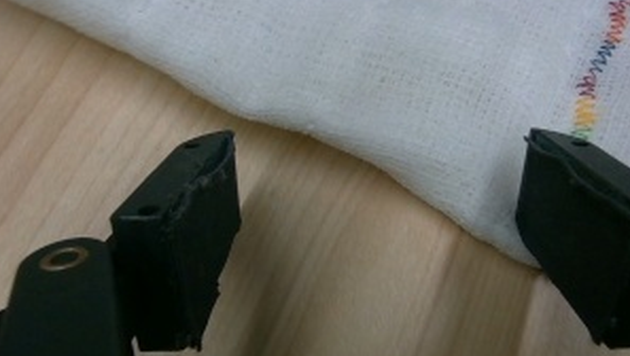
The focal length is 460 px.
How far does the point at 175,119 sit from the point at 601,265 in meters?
0.098

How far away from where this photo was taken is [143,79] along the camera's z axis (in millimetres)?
122

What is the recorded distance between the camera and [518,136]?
10.0 cm

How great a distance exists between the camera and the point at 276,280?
0.102 meters

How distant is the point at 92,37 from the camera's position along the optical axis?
0.123 metres

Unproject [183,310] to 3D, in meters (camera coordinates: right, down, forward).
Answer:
(-0.019, 0.020, 0.069)

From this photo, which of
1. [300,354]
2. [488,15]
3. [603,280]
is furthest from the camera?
[488,15]

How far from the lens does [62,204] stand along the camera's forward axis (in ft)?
0.361

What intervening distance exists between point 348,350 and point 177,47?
8.2cm

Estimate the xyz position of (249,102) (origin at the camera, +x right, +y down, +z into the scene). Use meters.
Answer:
(-0.016, -0.018, 0.112)

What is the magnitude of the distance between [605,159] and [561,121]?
0.029 meters

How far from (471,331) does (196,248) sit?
0.062 meters

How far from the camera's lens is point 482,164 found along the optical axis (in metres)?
0.098

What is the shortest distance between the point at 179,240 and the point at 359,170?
5.4 centimetres

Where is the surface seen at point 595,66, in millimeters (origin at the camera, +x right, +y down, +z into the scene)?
(68, -27, 107)

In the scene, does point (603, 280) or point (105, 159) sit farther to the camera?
point (105, 159)

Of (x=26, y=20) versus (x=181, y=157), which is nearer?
(x=181, y=157)

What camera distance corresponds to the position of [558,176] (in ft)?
0.254

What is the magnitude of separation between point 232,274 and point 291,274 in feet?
0.043

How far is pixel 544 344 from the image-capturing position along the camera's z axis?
9.6 centimetres

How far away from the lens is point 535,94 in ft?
0.339

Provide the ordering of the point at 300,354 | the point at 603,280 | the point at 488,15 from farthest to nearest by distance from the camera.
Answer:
the point at 488,15 > the point at 300,354 > the point at 603,280

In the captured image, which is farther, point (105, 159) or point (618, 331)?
point (105, 159)
